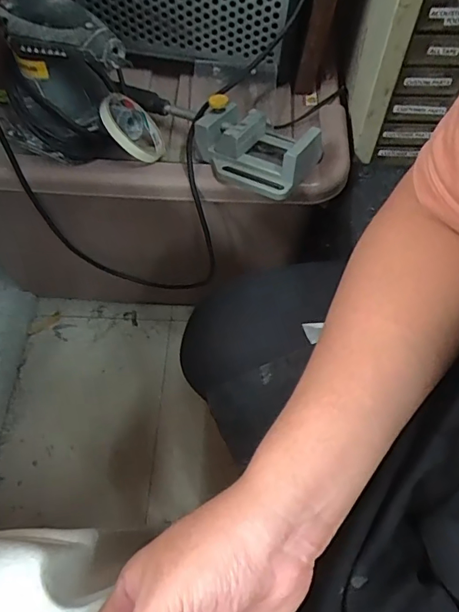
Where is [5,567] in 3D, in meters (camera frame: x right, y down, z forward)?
(-0.149, 0.173, 0.311)

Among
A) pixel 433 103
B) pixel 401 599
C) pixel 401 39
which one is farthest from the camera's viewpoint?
pixel 433 103

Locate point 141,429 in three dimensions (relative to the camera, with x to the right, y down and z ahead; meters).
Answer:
(-0.152, 0.213, 0.809)

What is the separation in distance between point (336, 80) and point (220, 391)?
0.497 meters

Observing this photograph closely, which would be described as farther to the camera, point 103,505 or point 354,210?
point 103,505

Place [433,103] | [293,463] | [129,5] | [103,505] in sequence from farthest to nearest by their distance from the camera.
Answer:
[103,505], [129,5], [433,103], [293,463]

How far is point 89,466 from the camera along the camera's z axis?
2.528 feet

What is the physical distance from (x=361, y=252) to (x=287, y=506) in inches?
7.54

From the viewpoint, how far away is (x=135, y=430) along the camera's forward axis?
0.808m

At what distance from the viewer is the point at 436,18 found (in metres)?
0.456

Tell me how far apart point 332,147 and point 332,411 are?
0.401m

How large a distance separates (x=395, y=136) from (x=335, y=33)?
0.480 ft

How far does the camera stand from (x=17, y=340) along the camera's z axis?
2.822ft

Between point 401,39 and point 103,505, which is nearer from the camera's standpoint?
point 401,39

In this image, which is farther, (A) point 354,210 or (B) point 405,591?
(A) point 354,210

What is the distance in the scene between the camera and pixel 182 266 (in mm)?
782

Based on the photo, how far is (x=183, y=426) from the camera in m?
0.791

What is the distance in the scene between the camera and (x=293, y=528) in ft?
0.852

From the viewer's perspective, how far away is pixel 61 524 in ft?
2.374

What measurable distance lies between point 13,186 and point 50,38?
17.8 centimetres

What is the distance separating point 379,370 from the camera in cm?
29.5

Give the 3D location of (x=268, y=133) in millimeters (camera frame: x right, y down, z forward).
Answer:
(49, -217, 591)

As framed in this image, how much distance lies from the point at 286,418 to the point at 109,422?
59.3cm
